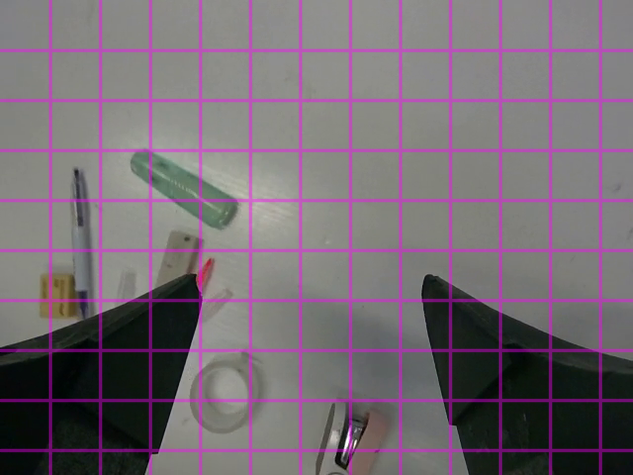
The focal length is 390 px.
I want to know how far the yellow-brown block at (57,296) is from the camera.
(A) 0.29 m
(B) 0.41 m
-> A
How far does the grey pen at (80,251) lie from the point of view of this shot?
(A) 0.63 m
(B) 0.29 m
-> B
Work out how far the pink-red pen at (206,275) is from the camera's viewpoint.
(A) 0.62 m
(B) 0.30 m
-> B
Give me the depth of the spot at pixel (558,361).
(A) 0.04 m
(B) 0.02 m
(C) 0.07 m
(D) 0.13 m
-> C
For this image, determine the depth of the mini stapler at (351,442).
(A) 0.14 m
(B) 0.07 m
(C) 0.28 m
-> C
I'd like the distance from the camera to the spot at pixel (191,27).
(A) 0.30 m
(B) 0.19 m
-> A
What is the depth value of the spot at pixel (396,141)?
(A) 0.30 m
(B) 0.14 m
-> A
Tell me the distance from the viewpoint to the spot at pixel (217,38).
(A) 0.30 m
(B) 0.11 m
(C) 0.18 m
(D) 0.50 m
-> A
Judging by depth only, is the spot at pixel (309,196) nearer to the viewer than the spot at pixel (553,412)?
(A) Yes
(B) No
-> B
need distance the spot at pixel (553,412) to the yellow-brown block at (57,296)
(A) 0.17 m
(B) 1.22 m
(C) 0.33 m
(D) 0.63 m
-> C
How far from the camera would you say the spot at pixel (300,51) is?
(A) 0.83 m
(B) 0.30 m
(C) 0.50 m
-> B
